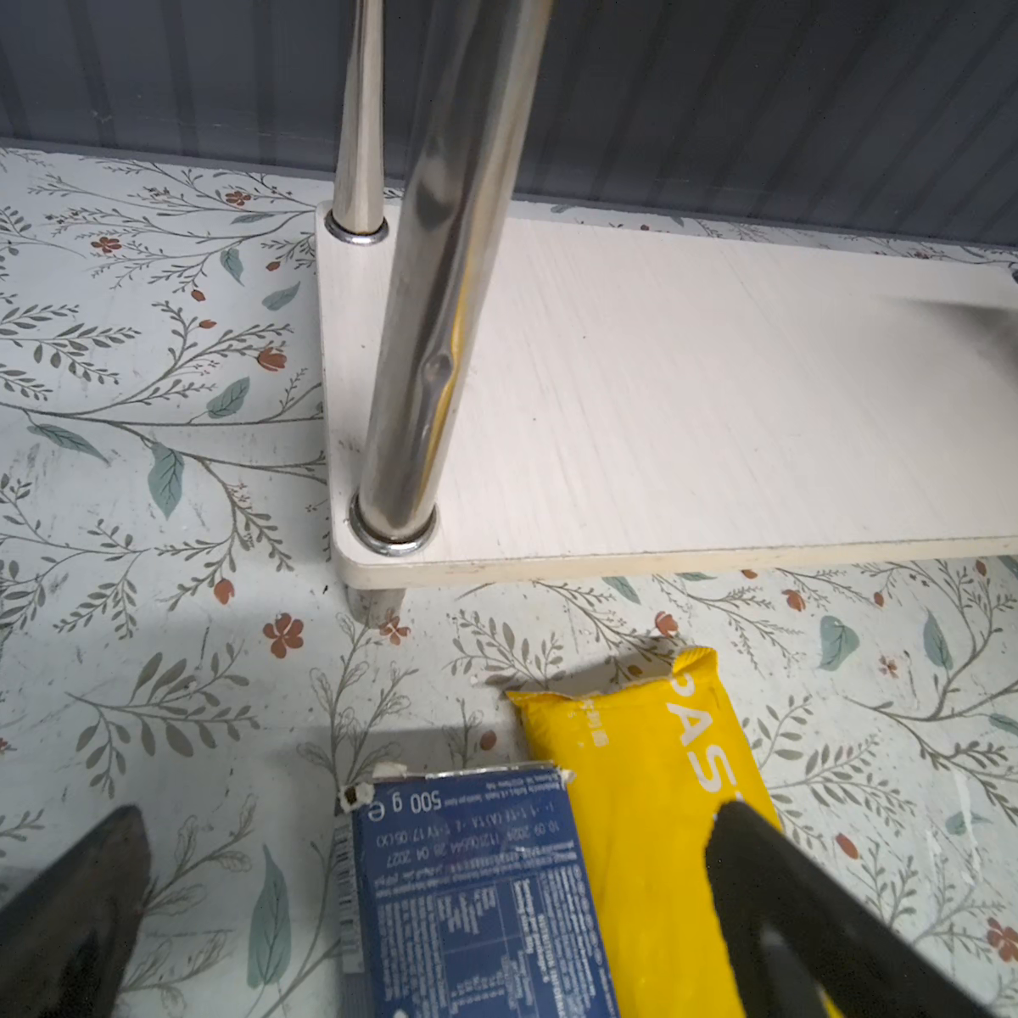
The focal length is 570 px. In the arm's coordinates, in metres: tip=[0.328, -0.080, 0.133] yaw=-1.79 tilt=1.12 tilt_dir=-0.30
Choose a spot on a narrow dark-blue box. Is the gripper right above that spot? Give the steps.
Narrow dark-blue box: pixel (478, 900)
Spot straight below the gripper: (377, 888)
Gap right in the picture: about 0.029 m
Gap up in the picture: about -0.002 m
Picture right, in the arm's axes = (cos(yaw), sin(yaw)) = (cos(-1.79), sin(-1.79)) = (-0.217, -0.976)
Picture up, in the arm's axes = (-sin(yaw), cos(yaw)) = (0.976, -0.217)
Move = gap right * picture right + gap up * picture up = 0.029 * (-0.217, -0.976) + (-0.002) * (0.976, -0.217) = (-0.008, -0.028) m
Target = tip + move = (0.328, -0.080) + (-0.008, -0.028) = (0.320, -0.108) m
Length of the move = sqrt((-0.008)^2 + (-0.028)^2) = 0.029 m
Lined up (within 0.02 m)? 0.029 >= 0.02, so no
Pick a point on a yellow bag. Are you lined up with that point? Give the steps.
Yellow bag: pixel (646, 792)
Spot straight below the gripper: (377, 888)
Gap right in the picture: about 0.092 m
Gap up in the picture: about 0.029 m
Picture right, in the arm's axes = (cos(yaw), sin(yaw)) = (cos(-1.79), sin(-1.79)) = (-0.217, -0.976)
Picture up, in the arm's axes = (-sin(yaw), cos(yaw)) = (0.976, -0.217)
Move = gap right * picture right + gap up * picture up = 0.092 * (-0.217, -0.976) + 0.029 * (0.976, -0.217) = (0.008, -0.096) m
Target = tip + move = (0.328, -0.080) + (0.008, -0.096) = (0.336, -0.176) m
Length of the move = sqrt(0.008^2 + (-0.096)^2) = 0.096 m
Lined up (within 0.02 m)? 0.096 >= 0.02, so no
